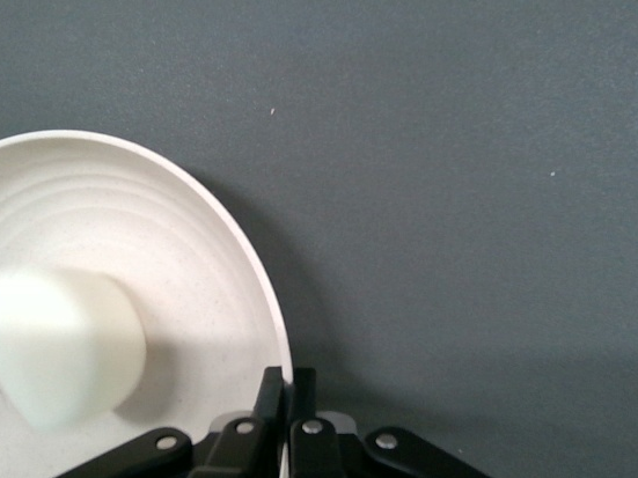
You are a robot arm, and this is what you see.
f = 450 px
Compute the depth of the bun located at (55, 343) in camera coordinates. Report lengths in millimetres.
Depth: 151mm.
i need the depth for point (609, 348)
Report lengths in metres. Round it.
The camera is 0.17m from point (609, 348).
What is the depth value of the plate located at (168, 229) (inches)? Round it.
It's roughly 7in from the lens.
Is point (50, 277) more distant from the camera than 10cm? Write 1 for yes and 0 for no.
1
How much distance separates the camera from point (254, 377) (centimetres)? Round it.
17cm, roughly.
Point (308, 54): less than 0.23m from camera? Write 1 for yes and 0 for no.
1
